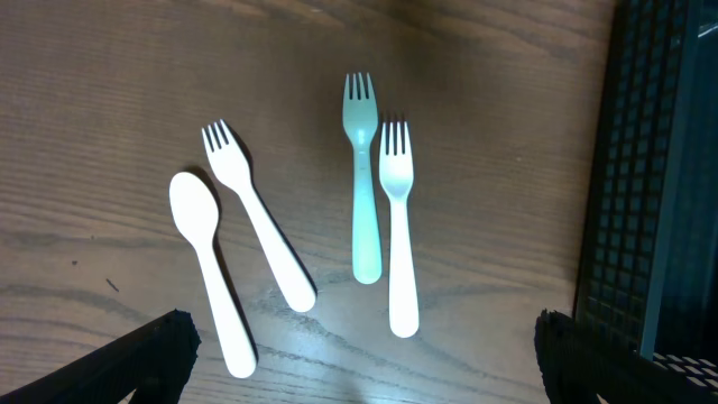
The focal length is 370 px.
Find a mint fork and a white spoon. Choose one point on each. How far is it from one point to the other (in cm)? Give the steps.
Mint fork: at (360, 117), depth ≈ 27.1 cm
White spoon: at (195, 212), depth ≈ 27.3 cm
Difference across the image ≈ 14.3 cm
Depth difference = 27.3 - 27.1 = 0.2 cm
Straight-line distance = √(difference across the image² + depth difference²) = √(14.3² + 0.2²) = 14.3 cm
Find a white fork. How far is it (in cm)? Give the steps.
Pixel: (395, 155)
Edge pixels: (394, 122), (402, 337)
Apparent size = √((402 - 394)² + (337 - 122)²) = 215 px
True size ≈ 16.4 cm
Depth = focal length × true size / apparent size = 370 × 16.4 / 215 = 28.2 cm
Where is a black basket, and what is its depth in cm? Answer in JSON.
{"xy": [646, 292], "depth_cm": 20.6}
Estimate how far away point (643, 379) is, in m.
0.061
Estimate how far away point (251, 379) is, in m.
0.280
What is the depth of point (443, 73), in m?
0.281
